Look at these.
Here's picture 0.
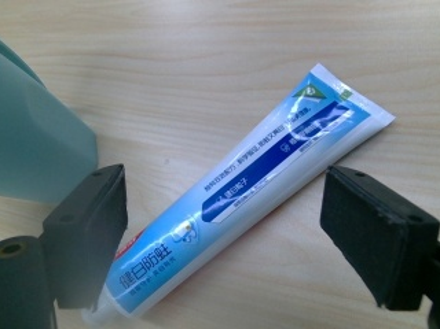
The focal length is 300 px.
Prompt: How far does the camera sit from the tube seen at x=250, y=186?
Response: 16.7 cm.

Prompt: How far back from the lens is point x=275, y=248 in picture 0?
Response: 17.9 cm.

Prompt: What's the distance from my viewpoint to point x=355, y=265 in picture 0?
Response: 8.7 cm.

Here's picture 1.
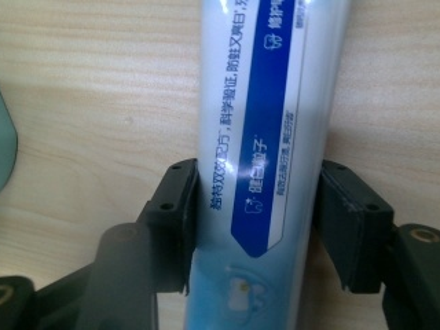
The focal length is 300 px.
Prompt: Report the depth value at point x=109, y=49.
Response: 12.9 cm.

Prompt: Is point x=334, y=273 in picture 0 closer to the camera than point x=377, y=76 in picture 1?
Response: No.

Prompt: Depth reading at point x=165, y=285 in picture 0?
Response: 16.3 cm.

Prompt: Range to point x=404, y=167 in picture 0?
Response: 17.5 cm.

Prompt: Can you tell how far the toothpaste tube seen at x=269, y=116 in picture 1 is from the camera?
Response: 7.4 cm.

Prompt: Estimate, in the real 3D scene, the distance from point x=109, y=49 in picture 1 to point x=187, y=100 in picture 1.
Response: 4.3 cm.

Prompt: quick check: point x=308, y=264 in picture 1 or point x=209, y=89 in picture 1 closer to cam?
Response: Point x=209, y=89 in picture 1.

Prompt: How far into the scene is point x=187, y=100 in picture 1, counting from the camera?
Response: 12.1 cm.

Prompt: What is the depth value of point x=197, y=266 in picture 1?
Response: 8.3 cm.

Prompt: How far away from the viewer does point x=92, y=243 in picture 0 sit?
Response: 7.0 cm.

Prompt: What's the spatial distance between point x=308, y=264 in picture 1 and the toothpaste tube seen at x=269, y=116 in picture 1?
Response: 6.9 cm.

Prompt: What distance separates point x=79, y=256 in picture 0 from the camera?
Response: 6.7 cm.

